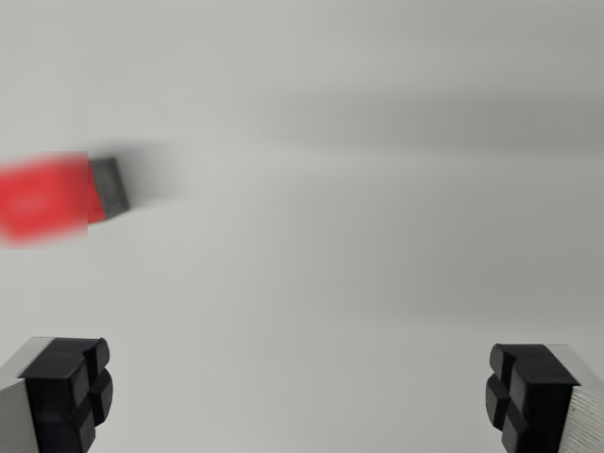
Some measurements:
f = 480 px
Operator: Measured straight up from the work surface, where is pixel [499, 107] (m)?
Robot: about 0.000m
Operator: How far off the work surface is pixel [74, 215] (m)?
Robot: about 0.102m
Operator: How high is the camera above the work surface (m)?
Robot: about 0.452m
